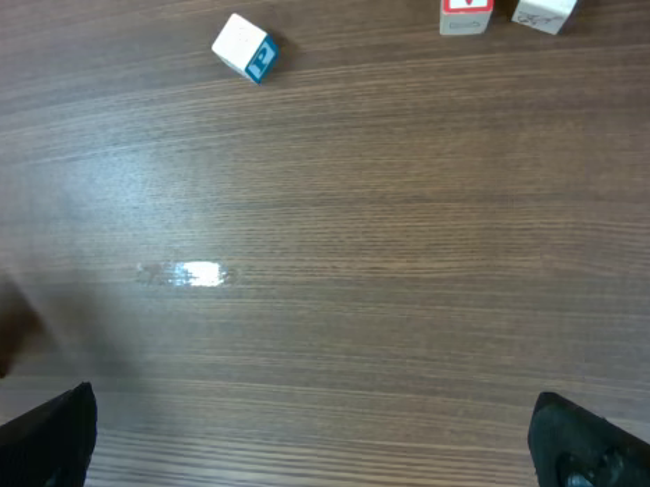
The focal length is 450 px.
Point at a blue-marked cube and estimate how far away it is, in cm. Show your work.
Location: (244, 46)
Endpoints: (222, 32), (272, 65)
Apparent span = √((272 − 222)² + (65 − 32)²) = 60 px
Actual span ≈ 4.1 cm
Distance from the camera = focal length × actual span ÷ apparent span = 450 × 4.1 ÷ 60 = 30.7 cm
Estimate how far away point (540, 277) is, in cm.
30.0
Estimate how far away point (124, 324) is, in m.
0.367
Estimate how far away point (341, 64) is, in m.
0.328
